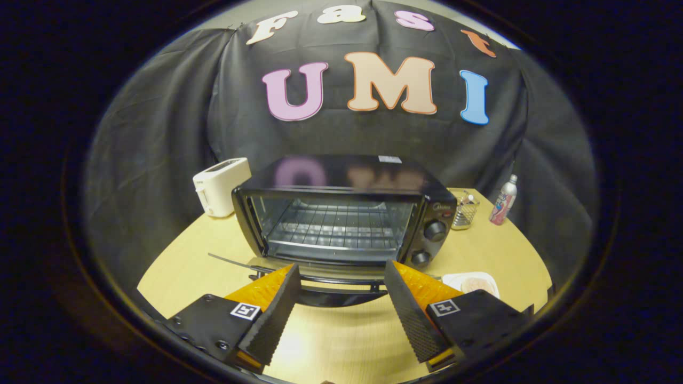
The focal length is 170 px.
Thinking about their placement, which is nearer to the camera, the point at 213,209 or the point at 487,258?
the point at 487,258

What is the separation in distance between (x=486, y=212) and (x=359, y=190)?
1.837 ft

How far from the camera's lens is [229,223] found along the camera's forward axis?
441 mm

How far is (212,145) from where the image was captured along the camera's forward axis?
68.0cm

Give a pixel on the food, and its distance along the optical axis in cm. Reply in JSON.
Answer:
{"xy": [476, 284], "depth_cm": 23.5}

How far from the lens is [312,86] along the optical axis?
53.3 cm

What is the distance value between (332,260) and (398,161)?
0.269 m

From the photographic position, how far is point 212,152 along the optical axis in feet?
2.283

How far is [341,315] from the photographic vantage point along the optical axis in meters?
0.226

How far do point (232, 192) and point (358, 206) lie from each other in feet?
1.002

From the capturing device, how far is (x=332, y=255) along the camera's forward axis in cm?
31.0

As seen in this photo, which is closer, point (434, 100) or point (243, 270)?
point (243, 270)

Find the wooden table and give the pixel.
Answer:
(185, 266)

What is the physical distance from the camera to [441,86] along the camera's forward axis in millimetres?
464

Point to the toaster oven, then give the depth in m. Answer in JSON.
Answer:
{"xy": [341, 213], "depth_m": 0.424}

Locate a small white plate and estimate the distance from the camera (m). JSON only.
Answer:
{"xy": [453, 278], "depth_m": 0.269}

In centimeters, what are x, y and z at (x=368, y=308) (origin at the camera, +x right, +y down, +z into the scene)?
(4.0, 21.3, 23.8)

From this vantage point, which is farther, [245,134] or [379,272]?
[245,134]

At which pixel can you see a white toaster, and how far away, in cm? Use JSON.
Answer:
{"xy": [219, 186], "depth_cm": 42.0}

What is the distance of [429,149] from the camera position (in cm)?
62.6

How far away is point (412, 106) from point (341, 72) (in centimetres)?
31.0

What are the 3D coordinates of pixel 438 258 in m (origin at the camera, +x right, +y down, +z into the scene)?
(0.211, 0.155, 0.335)
